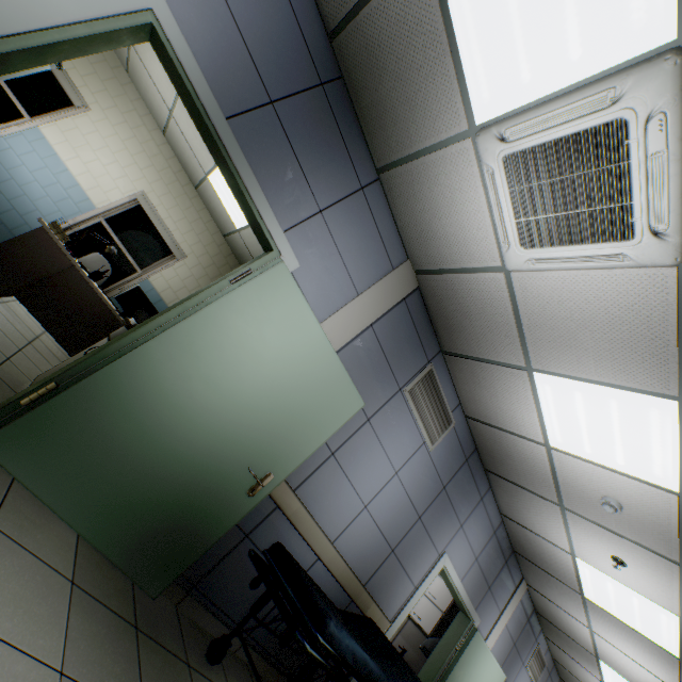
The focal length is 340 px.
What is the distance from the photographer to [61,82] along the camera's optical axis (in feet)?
17.8

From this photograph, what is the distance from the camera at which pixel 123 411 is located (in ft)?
6.89

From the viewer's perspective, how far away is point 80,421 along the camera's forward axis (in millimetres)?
1992

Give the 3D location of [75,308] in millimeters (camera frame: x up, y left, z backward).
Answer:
(407, 3329, -4270)

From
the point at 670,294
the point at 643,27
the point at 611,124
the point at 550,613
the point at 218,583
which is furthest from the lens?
the point at 550,613

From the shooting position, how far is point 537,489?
13.3 feet

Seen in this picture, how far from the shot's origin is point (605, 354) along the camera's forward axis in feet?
8.03

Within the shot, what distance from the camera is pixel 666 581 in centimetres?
333

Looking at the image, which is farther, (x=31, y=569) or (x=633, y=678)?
(x=633, y=678)

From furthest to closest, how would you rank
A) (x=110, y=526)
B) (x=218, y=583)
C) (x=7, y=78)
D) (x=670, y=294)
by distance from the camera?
(x=7, y=78)
(x=218, y=583)
(x=110, y=526)
(x=670, y=294)

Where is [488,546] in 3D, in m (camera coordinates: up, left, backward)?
(-3.06, -2.20, -5.09)

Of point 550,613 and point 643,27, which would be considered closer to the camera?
point 643,27

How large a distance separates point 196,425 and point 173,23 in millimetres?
2505

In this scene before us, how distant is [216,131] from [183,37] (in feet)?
1.71

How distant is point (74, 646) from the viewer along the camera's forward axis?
148 centimetres

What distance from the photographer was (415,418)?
380cm

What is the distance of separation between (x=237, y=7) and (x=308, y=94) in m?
0.65

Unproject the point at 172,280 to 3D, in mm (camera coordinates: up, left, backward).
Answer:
(1189, 3336, -6734)

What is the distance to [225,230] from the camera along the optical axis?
269 inches

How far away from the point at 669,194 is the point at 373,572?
4.08 meters

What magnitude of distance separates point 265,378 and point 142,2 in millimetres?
2382

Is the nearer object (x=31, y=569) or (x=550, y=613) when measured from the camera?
(x=31, y=569)

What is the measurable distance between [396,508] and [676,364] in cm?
284
